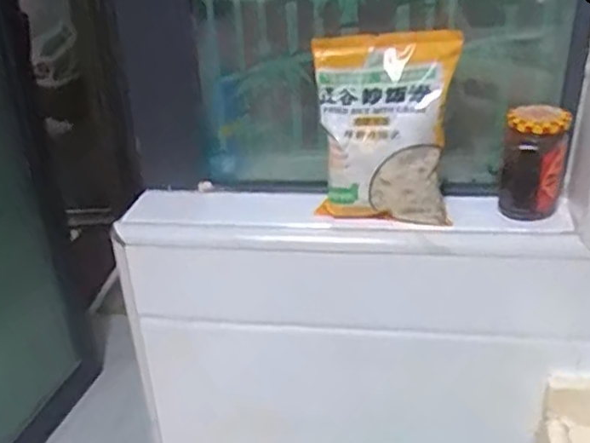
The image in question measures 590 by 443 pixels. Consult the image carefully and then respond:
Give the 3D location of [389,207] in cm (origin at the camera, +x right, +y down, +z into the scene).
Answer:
(9.9, -1.5, 71.3)

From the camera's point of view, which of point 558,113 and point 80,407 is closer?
point 558,113

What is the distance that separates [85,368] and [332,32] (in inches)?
70.30

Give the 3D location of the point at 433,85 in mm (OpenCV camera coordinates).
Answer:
(139, -136, 682)

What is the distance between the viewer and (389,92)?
0.70 meters

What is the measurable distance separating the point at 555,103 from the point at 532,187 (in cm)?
10.1

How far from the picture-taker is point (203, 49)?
0.78 m

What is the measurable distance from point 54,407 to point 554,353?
1672 mm

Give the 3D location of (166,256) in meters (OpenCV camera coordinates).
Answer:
(-0.145, 0.039, 0.755)

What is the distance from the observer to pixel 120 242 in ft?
2.49

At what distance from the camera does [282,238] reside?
0.75 metres

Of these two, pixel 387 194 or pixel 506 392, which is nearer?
pixel 387 194

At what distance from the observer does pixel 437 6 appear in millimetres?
723

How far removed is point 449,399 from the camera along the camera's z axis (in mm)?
865

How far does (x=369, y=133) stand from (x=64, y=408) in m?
1.71

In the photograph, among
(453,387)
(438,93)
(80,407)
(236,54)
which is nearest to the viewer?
(438,93)

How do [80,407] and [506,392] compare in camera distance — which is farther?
[80,407]

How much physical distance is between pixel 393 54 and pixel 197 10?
0.24 metres

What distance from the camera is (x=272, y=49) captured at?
784mm

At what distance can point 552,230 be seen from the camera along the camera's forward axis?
0.72 m

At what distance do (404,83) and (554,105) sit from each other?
0.18 m

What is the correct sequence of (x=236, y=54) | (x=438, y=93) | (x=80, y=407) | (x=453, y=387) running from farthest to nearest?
(x=80, y=407) > (x=453, y=387) > (x=236, y=54) > (x=438, y=93)

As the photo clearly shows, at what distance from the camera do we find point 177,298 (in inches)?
31.36
